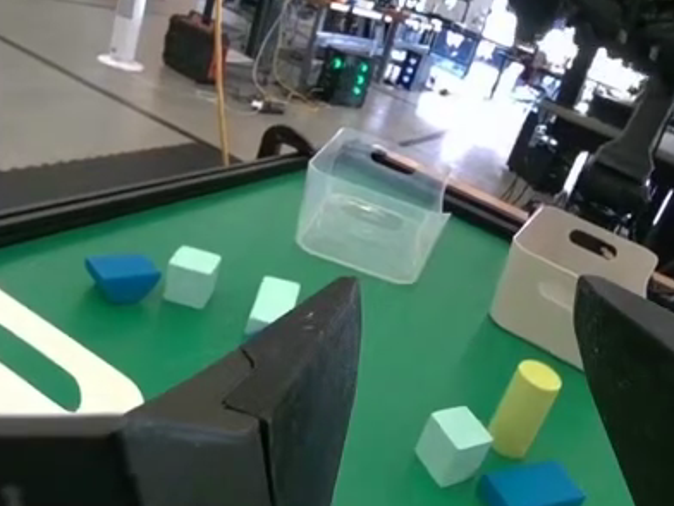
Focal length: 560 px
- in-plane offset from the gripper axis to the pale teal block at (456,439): 1.2 cm to the right and 18.0 cm down.
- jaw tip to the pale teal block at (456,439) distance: 24.3 cm.
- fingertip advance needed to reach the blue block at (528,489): 15.9 cm.
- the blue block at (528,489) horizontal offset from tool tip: 5.6 cm to the right.
